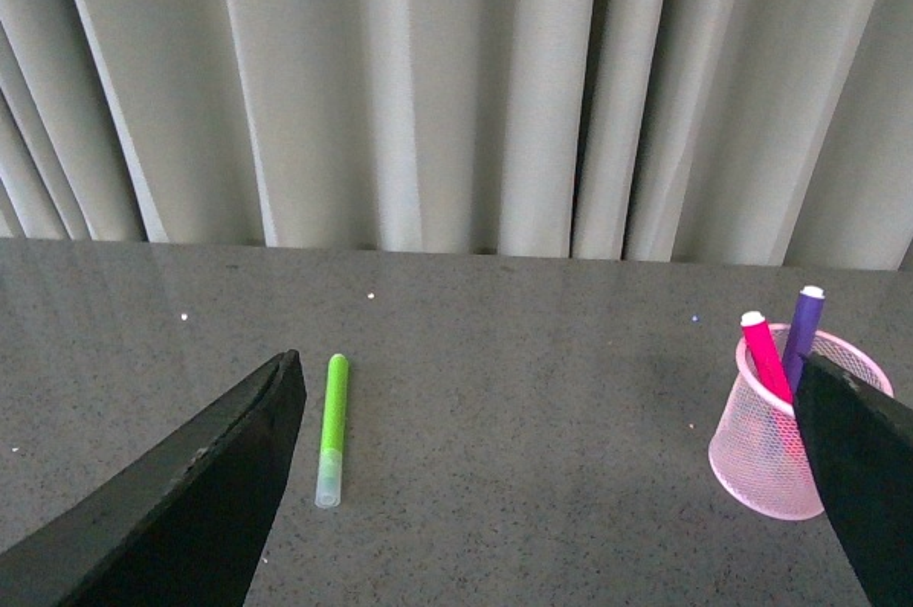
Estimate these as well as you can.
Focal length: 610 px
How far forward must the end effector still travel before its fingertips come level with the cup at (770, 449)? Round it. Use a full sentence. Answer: Only counting the approach direction, the cup at (770, 449) is forward of the fingertip plane by 7 in.
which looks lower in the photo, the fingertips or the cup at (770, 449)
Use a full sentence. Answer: In the photo, the cup at (770, 449) appears lower than the fingertips.
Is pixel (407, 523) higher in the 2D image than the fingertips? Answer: No.
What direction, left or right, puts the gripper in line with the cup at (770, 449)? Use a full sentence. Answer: To bring the tool in line with the cup at (770, 449), nudge it right.
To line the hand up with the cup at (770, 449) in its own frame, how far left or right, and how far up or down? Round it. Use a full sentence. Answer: To line the gripper up with the cup at (770, 449) in its own frame, it should move 7 in right and 9 in down.
